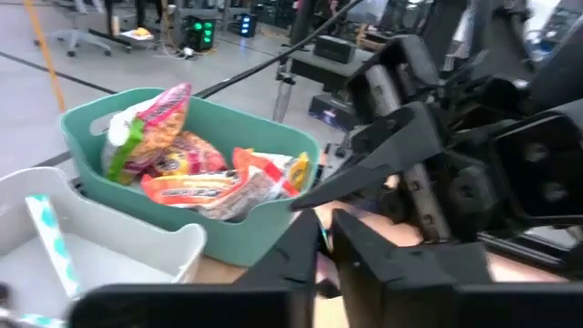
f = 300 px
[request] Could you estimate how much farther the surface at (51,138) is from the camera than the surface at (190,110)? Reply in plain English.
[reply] 54.9 inches behind.
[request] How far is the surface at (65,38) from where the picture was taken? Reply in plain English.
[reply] Approximately 128.6 inches.
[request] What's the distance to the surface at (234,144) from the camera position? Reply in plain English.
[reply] Its depth is about 17.2 inches.
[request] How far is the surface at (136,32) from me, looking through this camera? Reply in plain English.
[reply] I'd say 144.4 inches.
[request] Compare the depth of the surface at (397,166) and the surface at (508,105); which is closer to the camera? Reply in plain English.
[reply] The surface at (397,166) sits closer.
